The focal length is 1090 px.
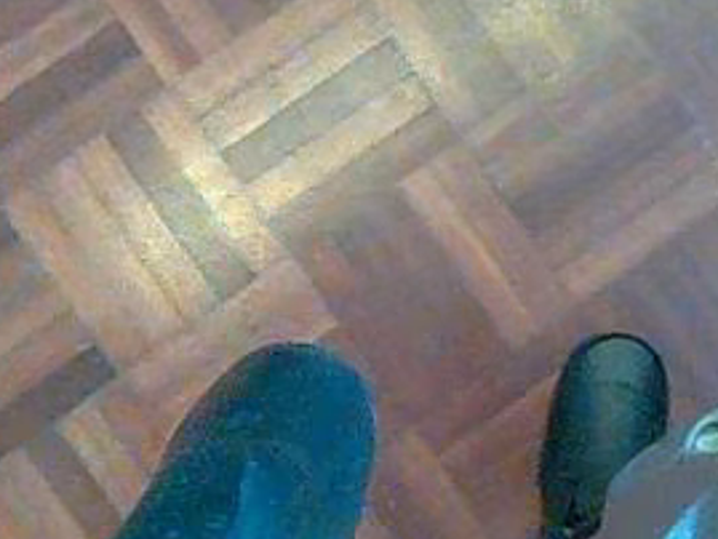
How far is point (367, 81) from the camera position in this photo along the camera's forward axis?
2.235 ft

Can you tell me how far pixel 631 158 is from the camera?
0.655 metres

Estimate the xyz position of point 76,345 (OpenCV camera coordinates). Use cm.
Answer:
(-17.3, 4.9, 69.9)

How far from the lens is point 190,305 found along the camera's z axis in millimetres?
690

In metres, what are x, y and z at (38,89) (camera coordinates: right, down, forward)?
(-0.194, -0.109, 0.711)

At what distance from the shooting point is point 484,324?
66.3 centimetres

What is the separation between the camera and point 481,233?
2.187 feet

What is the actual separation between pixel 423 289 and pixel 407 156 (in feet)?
0.271

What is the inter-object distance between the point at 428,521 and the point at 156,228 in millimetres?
246

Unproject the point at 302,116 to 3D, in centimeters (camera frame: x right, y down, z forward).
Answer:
(-3.3, -9.3, 68.6)

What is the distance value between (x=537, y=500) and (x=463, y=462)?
0.052 metres

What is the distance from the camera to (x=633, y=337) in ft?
2.108

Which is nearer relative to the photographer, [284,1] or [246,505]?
[246,505]

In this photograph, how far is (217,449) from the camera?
0.255 feet

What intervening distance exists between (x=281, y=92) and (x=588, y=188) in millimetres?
197

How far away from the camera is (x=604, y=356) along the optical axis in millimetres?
636

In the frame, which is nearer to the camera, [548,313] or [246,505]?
[246,505]

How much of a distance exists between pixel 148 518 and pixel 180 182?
0.635 m

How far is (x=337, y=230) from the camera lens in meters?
0.679

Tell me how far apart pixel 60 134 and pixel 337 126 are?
17.1 centimetres
